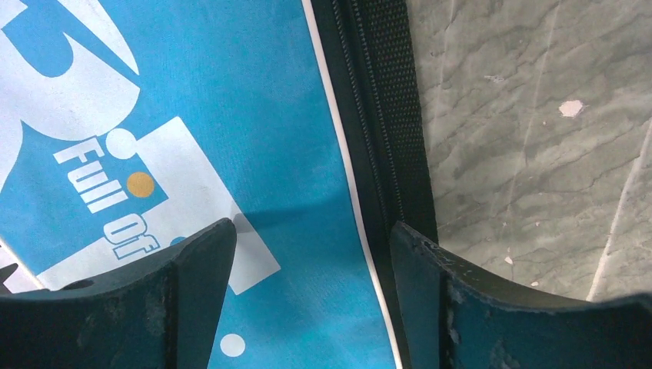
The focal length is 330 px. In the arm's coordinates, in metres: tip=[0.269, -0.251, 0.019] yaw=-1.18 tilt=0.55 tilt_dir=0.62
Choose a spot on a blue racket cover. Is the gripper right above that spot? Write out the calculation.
Blue racket cover: at (246, 99)
Going straight down, the gripper lands at: (312, 223)
Offset right in the image ≈ -0.026 m
Offset up in the image ≈ 0.054 m
Image right, in the arm's axes = (cos(yaw), sin(yaw)) = (cos(-1.18), sin(-1.18)) = (0.381, -0.925)
Image up, in the arm's axes = (-sin(yaw), cos(yaw)) = (0.925, 0.381)
Move = offset right * image right + offset up * image up = -0.026 * (0.381, -0.925) + 0.054 * (0.925, 0.381) = (0.040, 0.045) m
Goal = tip + move = (0.269, -0.251) + (0.040, 0.045) = (0.309, -0.206) m
Distance to move = sqrt(0.040^2 + 0.045^2) = 0.060 m
Lined up (within 0.02 m)? 0.060 >= 0.02, so no
